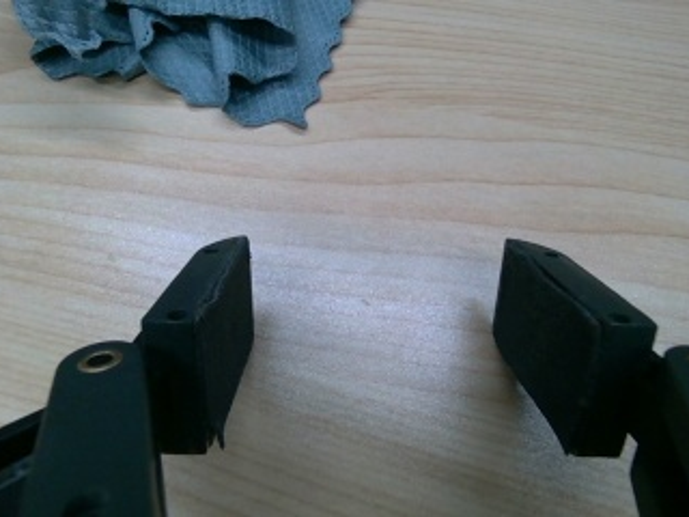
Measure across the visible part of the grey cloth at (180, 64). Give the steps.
Physical size ~ 9.4 cm
Edges: (37, 64), (330, 64)
Size in pixels = 330 - 37 = 293 px
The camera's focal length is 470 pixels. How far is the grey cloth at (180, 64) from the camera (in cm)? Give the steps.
Distance from the camera = focal length * physical size / size in pixels = 470 * 9.4 / 293 = 15.1 cm
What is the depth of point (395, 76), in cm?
14.9
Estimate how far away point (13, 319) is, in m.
0.108
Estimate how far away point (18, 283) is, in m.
0.112
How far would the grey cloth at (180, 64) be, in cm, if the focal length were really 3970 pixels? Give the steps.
Distance from the camera = focal length * physical size / size in pixels = 3970 * 9.4 / 293 = 127.4 cm
